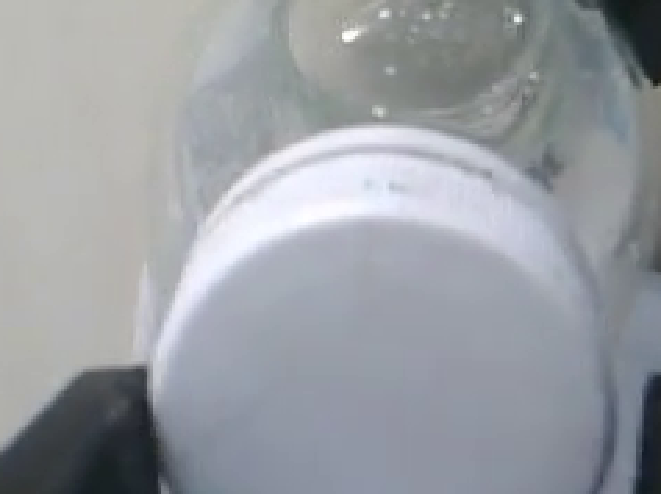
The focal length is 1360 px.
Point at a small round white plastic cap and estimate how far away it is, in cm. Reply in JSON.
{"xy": [381, 387], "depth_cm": 10.9}
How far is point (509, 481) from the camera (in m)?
0.109
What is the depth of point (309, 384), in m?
0.110
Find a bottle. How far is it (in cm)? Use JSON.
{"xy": [406, 240], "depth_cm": 10.7}
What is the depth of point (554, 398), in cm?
10.7
